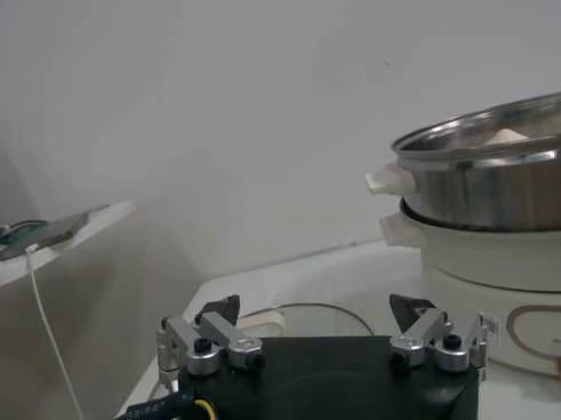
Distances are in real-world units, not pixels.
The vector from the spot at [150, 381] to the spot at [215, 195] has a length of 37.1 cm.
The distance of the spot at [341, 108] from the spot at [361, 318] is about 39.0 cm.
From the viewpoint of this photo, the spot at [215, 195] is 77.2 cm away.
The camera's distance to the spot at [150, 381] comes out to 51.4 cm.
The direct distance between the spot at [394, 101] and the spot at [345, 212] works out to 23.2 cm.
